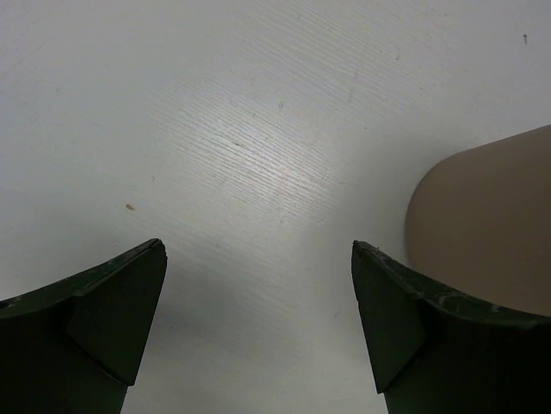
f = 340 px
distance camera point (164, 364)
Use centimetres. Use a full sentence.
The camera sees point (164, 364) at a depth of 27.7 centimetres.
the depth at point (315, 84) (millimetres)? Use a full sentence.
Seen from the camera, point (315, 84) lies at a depth of 295 millimetres.
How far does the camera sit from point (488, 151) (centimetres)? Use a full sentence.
From the viewpoint of this photo, point (488, 151) is 24.4 centimetres away.
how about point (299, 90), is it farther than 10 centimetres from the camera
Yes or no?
Yes
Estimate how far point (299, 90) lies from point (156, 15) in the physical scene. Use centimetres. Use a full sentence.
As the crow flies, point (156, 15) to point (299, 90) is 13.2 centimetres.
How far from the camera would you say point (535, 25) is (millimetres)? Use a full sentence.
Point (535, 25) appears at a camera distance of 333 millimetres.
